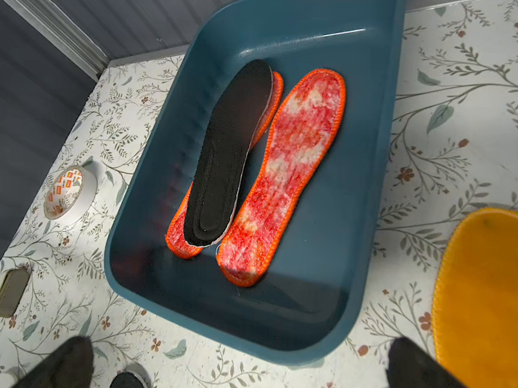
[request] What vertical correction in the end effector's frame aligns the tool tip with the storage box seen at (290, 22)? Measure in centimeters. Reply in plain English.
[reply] In the tool frame, the vertical correction needed to align with the storage box seen at (290, 22) is 8.4 centimeters up.
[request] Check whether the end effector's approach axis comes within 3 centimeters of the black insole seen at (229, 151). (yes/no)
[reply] No.
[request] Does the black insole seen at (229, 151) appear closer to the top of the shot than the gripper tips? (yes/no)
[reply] Yes.
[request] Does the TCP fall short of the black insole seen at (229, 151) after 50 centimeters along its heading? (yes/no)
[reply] No.
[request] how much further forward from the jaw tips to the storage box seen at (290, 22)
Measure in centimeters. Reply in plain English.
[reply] Measured along the approach axis, the fingertips are short of the storage box seen at (290, 22) by 35.3 centimeters.
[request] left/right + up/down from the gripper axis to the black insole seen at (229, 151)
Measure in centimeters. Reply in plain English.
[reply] The in-plane displacement from the gripper axis to the black insole seen at (229, 151) amounts to 1.7 centimeters left and 4.0 centimeters down.
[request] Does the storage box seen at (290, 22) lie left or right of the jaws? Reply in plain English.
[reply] Relative to the end effector, the storage box seen at (290, 22) falls on the right.
